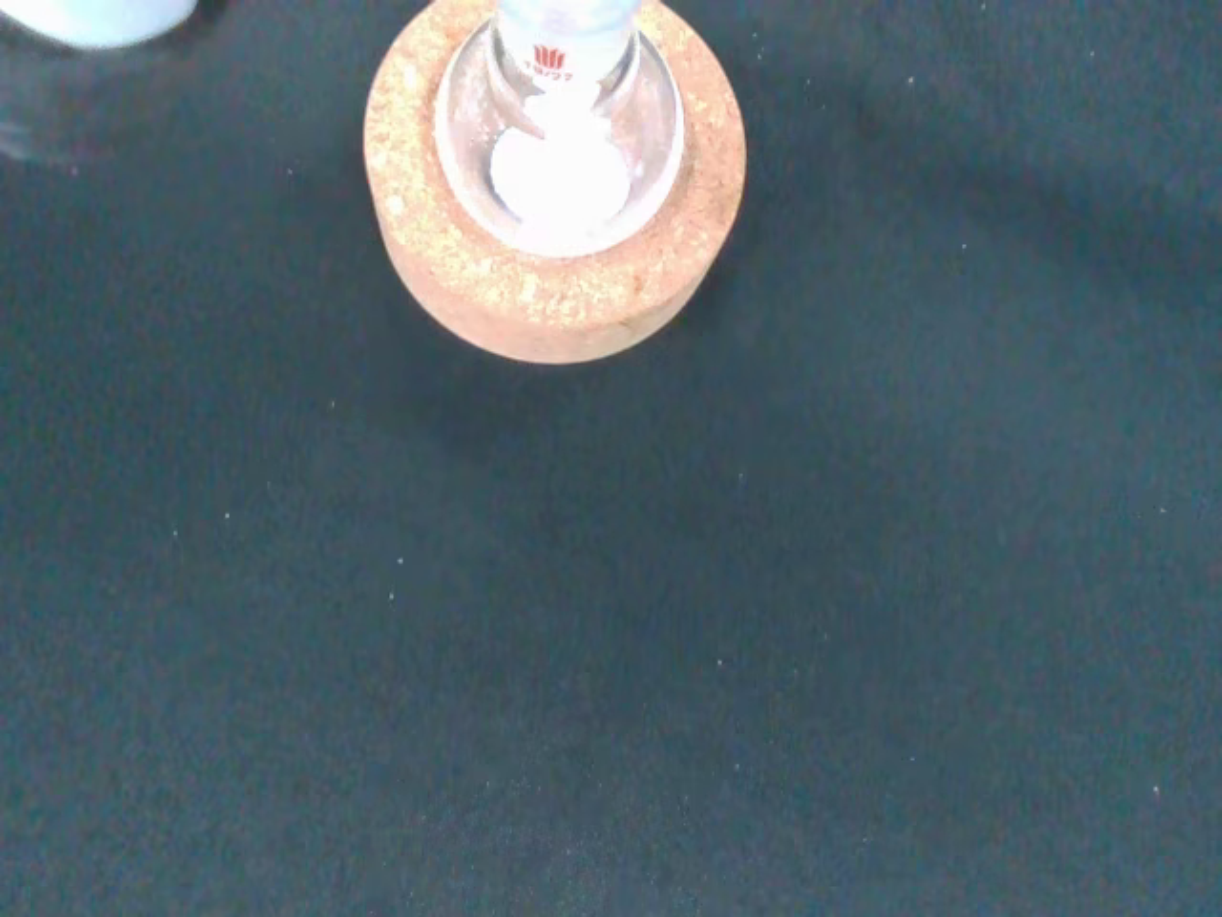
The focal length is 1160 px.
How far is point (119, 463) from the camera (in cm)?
24.6
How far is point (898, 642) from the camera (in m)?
0.260
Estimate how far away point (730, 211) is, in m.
0.243
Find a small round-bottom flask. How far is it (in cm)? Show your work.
Position in the image: (558, 128)
Opposite edges: (436, 128), (682, 128)
Size in the image = 682 - 436 = 246 px
Actual size ~ 4.9 cm
Depth = focal length * actual size / size in the image = 1160 * 4.9 / 246 = 23.1 cm
